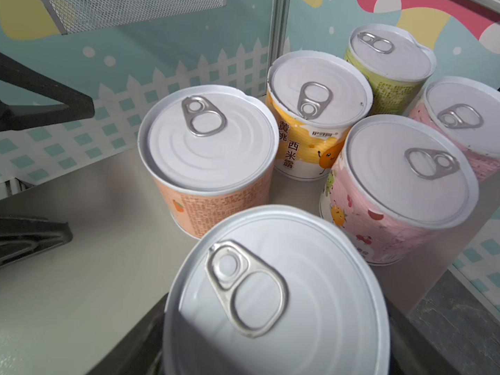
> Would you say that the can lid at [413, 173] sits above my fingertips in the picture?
Yes.
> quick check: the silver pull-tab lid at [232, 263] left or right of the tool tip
Left.
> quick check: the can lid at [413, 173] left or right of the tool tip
Right.
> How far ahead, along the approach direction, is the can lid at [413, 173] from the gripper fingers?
0.057 meters.
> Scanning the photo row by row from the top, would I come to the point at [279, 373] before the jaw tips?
No.
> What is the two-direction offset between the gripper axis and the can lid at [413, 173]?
Right by 0.081 meters, up by 0.028 meters.
